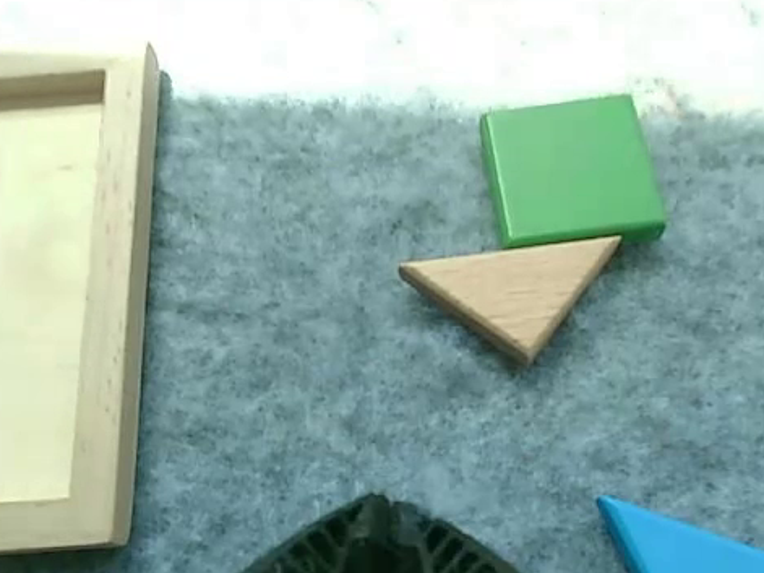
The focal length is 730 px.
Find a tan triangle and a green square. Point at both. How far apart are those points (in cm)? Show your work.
Tan triangle: pixel (511, 296), depth ~ 15.4 cm
Green square: pixel (570, 163), depth ~ 16.3 cm
Offset in the image plane ~ 3.3 cm
Depth offset = 16.3 - 15.4 = 0.9 cm
Distance = sqrt(offset in the image plane**2 + depth offset**2) = sqrt(3.3**2 + 0.9**2) = 3.4 cm
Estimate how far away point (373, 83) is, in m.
0.182
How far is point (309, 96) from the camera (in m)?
0.182
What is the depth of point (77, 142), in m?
0.177
